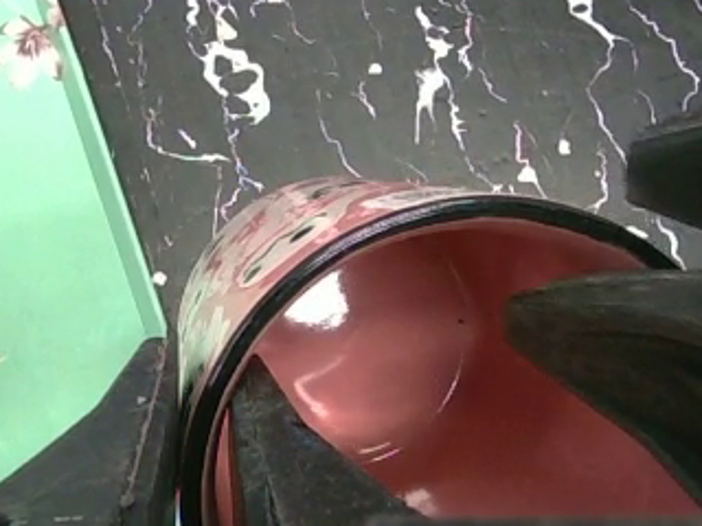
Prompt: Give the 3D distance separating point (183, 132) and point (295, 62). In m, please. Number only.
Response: 0.060

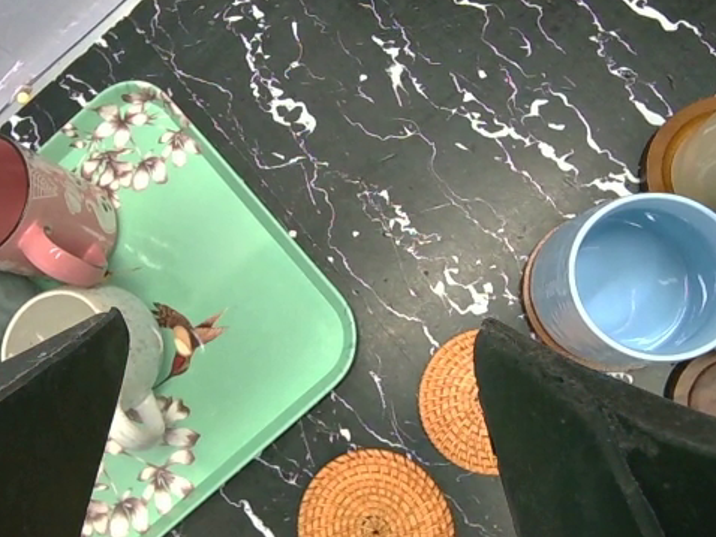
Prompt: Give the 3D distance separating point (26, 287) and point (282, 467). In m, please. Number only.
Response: 0.235

